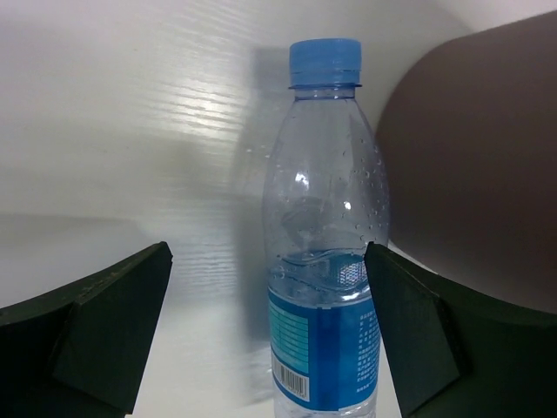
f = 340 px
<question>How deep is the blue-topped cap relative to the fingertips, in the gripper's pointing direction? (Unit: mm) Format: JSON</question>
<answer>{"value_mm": 57}</answer>
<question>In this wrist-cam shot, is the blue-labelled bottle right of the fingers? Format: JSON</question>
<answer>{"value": true}</answer>
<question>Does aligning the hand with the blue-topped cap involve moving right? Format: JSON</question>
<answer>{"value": true}</answer>
